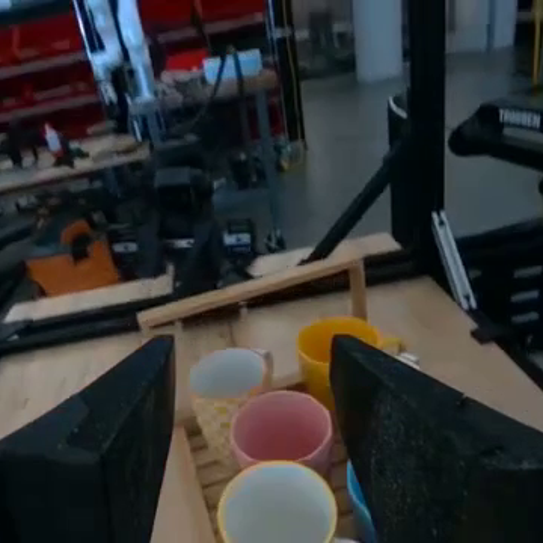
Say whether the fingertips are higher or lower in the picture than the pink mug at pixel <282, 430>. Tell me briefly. The fingertips are higher in the picture.
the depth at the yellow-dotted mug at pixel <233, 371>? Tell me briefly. 52.1 centimetres from the camera.
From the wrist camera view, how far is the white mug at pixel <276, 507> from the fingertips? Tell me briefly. roughly 32.2 centimetres
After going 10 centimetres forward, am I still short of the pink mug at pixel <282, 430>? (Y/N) Y.
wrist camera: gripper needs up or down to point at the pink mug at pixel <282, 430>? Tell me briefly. The gripper should go down.
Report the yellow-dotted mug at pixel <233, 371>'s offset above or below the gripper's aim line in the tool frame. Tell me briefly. Offset is 21.8 centimetres down.
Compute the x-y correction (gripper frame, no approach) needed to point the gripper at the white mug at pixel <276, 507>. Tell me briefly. Shift 3.6 centimetres right and 24.8 centimetres down.
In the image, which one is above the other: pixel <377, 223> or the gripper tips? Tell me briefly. In the image, pixel <377, 223> is above the gripper tips.
